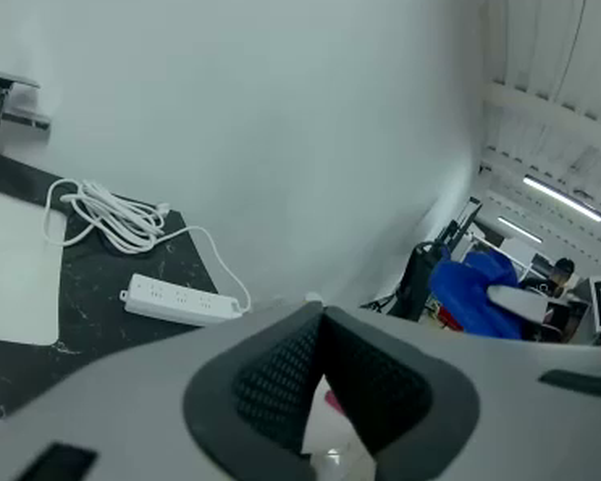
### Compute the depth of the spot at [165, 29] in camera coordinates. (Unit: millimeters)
About 514 millimeters from the camera.

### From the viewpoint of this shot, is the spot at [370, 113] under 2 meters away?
yes

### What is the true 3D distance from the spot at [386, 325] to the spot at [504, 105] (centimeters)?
I get 430.2 centimeters.

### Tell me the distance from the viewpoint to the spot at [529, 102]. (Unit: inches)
About 86.9 inches from the camera.

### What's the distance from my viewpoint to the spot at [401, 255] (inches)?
Close to 135.2 inches.

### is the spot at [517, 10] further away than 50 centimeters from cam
yes

